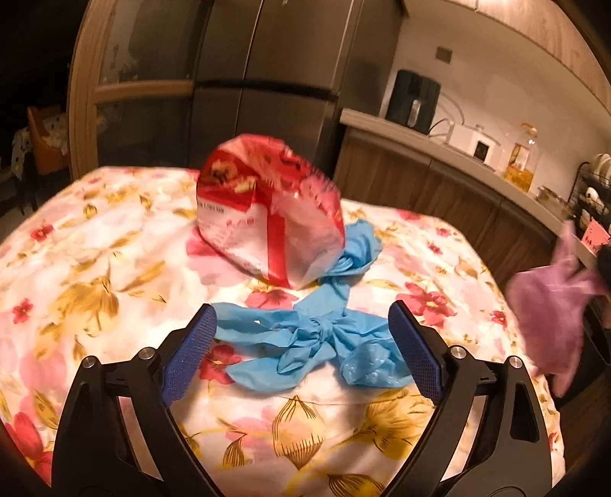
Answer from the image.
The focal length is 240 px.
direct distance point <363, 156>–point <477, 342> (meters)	0.712
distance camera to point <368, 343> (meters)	0.128
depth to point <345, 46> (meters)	0.513
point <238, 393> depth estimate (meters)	0.106
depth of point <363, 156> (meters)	0.757
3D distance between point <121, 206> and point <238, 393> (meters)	0.251
